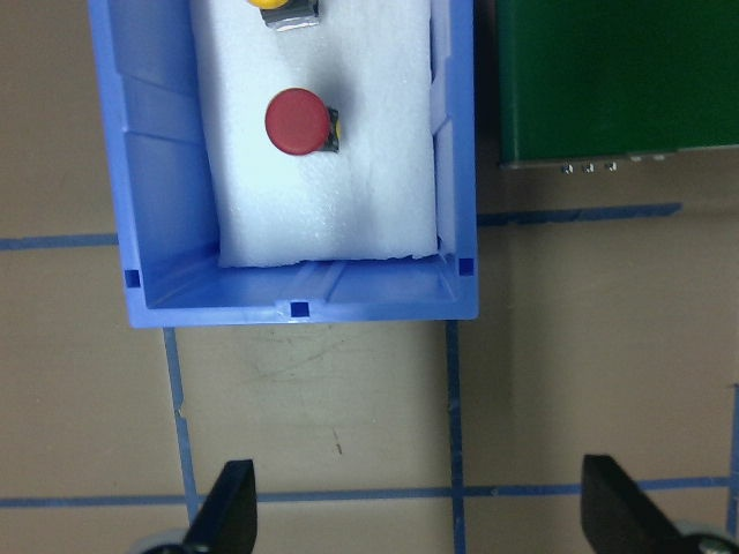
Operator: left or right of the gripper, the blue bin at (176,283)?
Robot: Left
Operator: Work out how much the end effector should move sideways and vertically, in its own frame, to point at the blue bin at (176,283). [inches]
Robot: Left by 5.6 inches, up by 1.3 inches
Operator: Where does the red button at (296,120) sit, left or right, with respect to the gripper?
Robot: Left
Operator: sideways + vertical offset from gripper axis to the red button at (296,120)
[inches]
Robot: Left by 2.3 inches, up by 5.2 inches
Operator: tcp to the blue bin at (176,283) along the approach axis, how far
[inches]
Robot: ~7.5 inches
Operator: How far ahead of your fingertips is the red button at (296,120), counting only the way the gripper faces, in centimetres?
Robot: ~16.8 centimetres
